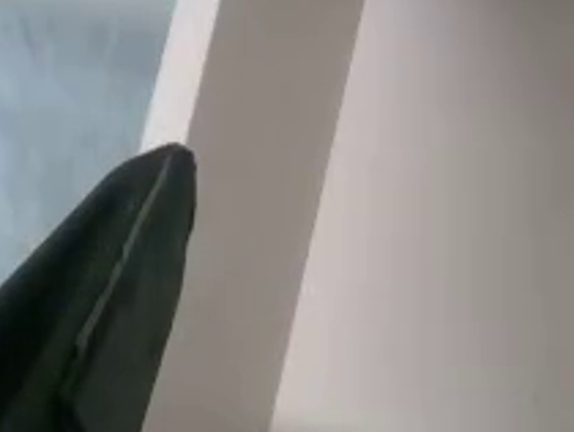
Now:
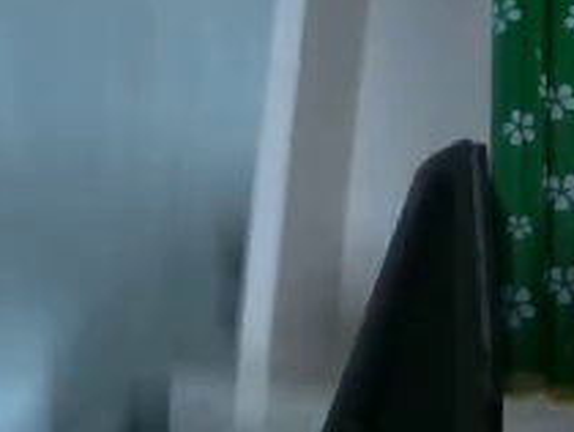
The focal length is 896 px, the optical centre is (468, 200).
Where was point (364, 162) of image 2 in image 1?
[309, 319]
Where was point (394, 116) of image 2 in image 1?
[359, 257]
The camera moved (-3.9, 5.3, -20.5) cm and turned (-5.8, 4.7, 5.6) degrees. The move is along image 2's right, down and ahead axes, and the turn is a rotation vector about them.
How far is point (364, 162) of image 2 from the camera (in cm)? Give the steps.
Match in image 1: (309, 319)
Lens distortion: small
Corrected for the turn = (309, 319) rotated by (5.8, -4.7, -5.6) degrees = (242, 248)
Parallax in x = 242 - 364 = -122 px
Pixels from centre = 242 - 468 = -226 px
Depth = (focal length * move right - pixels from centre * move ahead) / parallax = (896 * (-3.9) - (-226) * (-20.5)) / (-122) = (-3494.4 - 4633) / (-122) = -8127.4 / (-122) = 66.6 cm
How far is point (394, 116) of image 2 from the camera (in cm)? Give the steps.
Match in image 1: (359, 257)
Lens distortion: small
Corrected for the turn = (359, 257) rotated by (5.8, -4.7, -5.6) degrees = (286, 181)
Parallax in x = 286 - 394 = -108 px
Pixels from centre = 286 - 468 = -182 px
Depth = (focal length * move right - pixels from centre * move ahead) / parallax = (896 * (-3.9) - (-182) * (-20.5)) / (-108) = (-3494.4 - 3731) / (-108) = -7225.4 / (-108) = 66.9 cm
